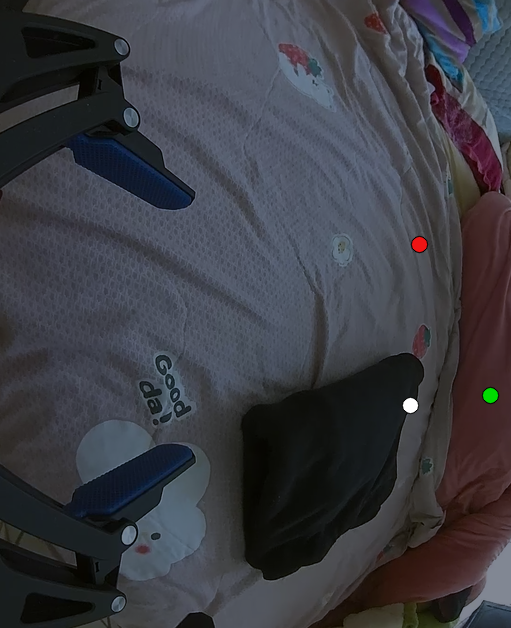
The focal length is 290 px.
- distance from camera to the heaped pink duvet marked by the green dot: 40 cm
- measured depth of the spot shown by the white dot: 31 cm
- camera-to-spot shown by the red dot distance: 39 cm
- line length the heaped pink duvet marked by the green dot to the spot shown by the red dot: 33 cm
